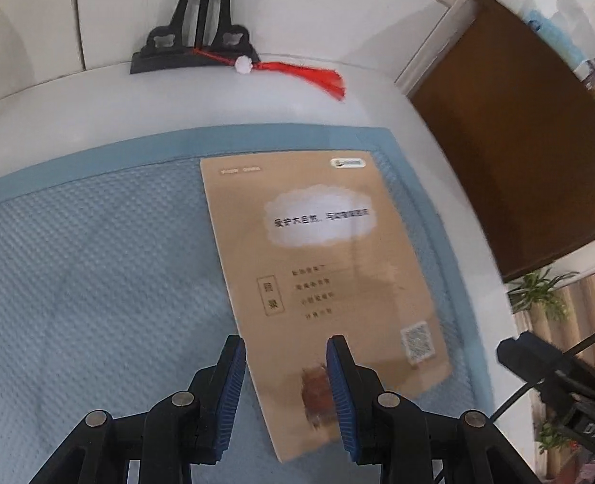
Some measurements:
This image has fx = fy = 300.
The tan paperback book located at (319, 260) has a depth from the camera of 21.7 centimetres.
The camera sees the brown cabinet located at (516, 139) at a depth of 30.6 centimetres.
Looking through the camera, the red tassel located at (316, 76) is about 34.3 centimetres away.
